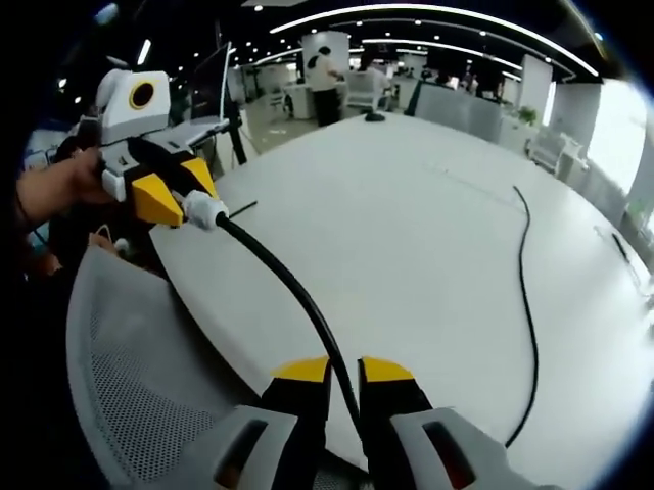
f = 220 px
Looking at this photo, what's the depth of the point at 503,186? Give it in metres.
0.452 m.

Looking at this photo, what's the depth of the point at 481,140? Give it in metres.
0.745 m.

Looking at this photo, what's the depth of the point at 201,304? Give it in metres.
0.261 m.

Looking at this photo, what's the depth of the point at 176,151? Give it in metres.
0.129 m.

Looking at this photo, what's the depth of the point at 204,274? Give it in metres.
0.298 m.

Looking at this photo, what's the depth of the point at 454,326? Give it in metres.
0.226 m.

